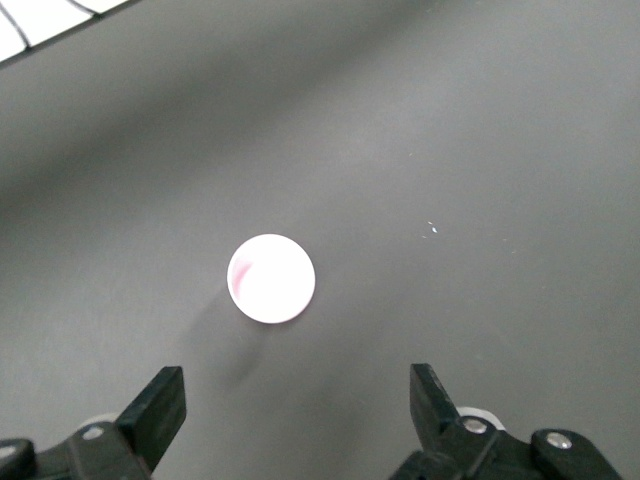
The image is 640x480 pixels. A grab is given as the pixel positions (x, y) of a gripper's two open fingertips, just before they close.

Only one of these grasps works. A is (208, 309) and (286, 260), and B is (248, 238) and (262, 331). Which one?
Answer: B

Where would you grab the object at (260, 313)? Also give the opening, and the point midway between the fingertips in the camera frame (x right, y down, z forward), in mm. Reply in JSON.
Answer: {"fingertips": [[239, 244], [293, 321]], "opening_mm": 90, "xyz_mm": [-54, 37, 370]}

